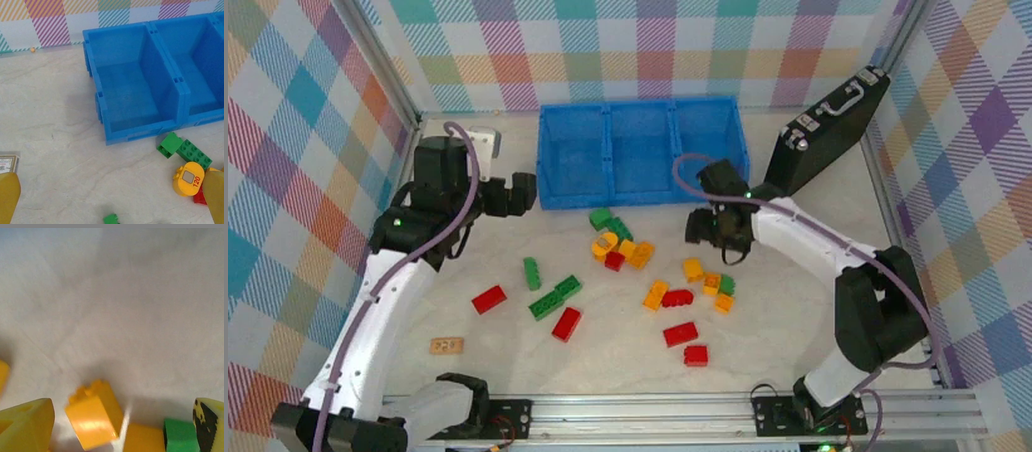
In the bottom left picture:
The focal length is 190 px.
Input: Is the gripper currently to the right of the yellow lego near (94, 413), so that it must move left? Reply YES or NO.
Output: YES
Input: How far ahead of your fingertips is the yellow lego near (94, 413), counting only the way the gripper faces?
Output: Estimated 3.8 centimeters.
